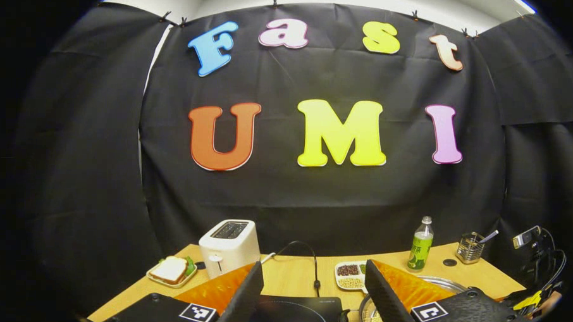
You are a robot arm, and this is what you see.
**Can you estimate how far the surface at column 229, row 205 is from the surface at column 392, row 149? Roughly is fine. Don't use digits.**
Sixty-six centimetres.

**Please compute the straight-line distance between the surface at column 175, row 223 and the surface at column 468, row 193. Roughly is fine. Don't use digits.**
One hundred twenty-seven centimetres.

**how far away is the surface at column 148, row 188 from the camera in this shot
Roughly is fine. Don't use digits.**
Seventy-four centimetres.

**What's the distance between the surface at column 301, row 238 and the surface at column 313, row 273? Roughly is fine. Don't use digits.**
Twenty-two centimetres.

